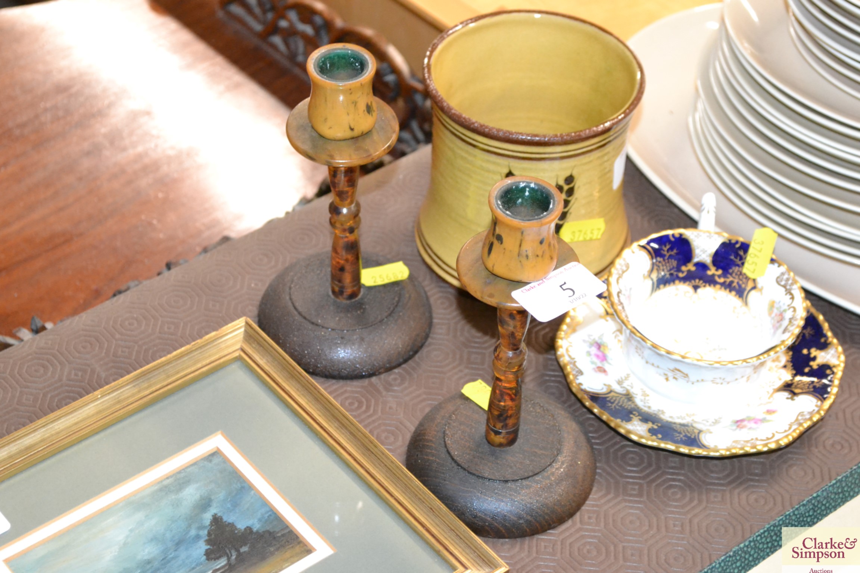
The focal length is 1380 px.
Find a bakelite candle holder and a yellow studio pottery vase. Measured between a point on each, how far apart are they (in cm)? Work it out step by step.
Bakelite candle holder: at (514, 427), depth ≈ 63.0 cm
Yellow studio pottery vase: at (526, 126), depth ≈ 76.7 cm
Offset across the image ≈ 15.4 cm
Depth offset = 76.7 − 63.0 = 13.7 cm
Total distance = √(offset across the image² + depth offset²) = √(15.4² + 13.7²) = 20.6 cm
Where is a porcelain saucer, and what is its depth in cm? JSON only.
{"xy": [705, 422], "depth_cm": 67.2}
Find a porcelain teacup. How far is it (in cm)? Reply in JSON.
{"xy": [700, 314], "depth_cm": 71.6}
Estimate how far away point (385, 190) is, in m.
0.810
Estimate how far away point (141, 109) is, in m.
0.891
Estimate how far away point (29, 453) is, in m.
0.636
